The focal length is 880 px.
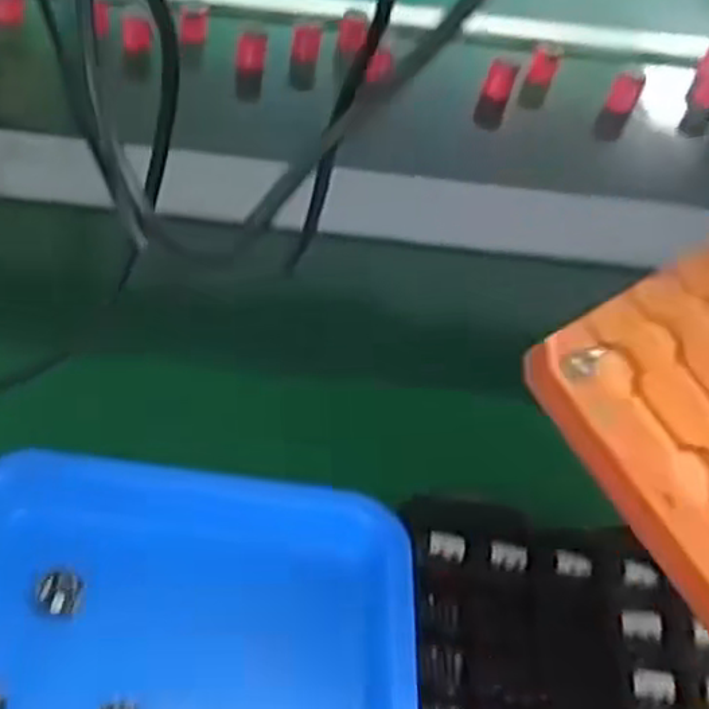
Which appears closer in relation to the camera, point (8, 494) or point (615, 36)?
point (8, 494)

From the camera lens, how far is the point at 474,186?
44.09 inches

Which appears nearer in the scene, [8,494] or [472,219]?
[8,494]

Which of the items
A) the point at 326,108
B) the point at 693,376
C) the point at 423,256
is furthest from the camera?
the point at 326,108

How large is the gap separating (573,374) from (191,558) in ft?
0.939

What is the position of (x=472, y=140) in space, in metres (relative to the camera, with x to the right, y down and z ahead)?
(0.138, -0.260, 1.092)

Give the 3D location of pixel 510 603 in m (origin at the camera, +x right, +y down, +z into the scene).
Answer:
(0.087, 0.144, 0.538)

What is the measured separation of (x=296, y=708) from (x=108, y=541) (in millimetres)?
150

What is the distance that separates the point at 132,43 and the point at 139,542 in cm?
62.5

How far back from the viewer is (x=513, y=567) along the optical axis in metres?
0.549

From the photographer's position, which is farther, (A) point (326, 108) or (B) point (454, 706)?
(A) point (326, 108)

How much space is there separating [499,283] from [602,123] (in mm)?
384

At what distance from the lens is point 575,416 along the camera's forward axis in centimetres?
36.0

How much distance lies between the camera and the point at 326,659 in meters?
0.548

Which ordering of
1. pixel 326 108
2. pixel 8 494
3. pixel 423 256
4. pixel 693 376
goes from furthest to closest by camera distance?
pixel 326 108, pixel 423 256, pixel 8 494, pixel 693 376

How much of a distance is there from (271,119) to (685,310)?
2.276 feet

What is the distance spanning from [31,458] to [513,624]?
299mm

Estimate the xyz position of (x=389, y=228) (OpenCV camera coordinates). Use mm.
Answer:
(40, -162, 1135)

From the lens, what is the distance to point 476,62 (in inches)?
41.31

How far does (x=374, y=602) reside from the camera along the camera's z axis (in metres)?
0.520

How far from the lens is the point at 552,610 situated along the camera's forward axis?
53.7 centimetres

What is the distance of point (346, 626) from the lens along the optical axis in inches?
21.80

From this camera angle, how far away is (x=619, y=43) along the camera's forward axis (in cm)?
105.4
